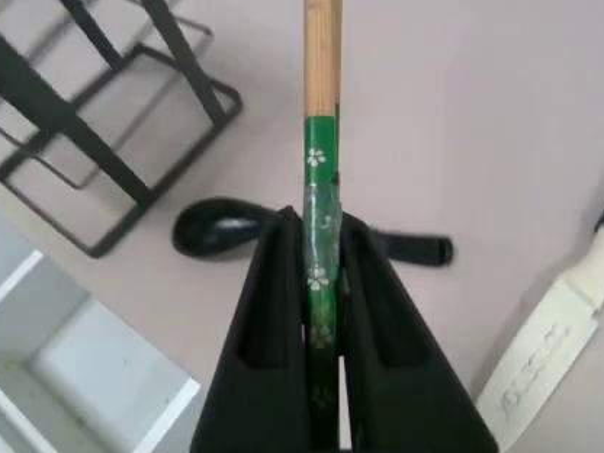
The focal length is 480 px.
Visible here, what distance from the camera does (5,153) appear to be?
1.192 feet

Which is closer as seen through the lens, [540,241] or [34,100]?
[34,100]

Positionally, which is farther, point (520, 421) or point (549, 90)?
point (549, 90)

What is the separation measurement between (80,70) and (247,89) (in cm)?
15.2

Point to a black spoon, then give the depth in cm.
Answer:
[227,227], 27.5 cm

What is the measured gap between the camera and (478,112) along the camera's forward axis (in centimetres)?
32.1

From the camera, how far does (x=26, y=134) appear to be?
0.371 m

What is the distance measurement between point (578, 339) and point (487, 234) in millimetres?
72

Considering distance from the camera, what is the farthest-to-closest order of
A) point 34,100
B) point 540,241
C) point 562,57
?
point 562,57 → point 540,241 → point 34,100

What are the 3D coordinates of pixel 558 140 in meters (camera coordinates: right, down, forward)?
(0.159, -0.054, 0.303)

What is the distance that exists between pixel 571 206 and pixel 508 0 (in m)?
0.181

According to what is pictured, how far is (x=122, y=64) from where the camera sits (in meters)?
0.381

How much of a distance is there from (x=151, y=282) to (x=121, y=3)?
0.288 metres

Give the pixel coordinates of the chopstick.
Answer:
(323,150)

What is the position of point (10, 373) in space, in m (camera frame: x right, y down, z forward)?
(-0.409, 0.207, 0.641)

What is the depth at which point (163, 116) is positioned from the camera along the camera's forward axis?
35.0cm

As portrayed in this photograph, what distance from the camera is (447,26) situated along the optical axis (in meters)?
0.363

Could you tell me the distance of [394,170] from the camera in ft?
1.009

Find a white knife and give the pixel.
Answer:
(568, 339)

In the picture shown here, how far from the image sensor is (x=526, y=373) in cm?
23.1
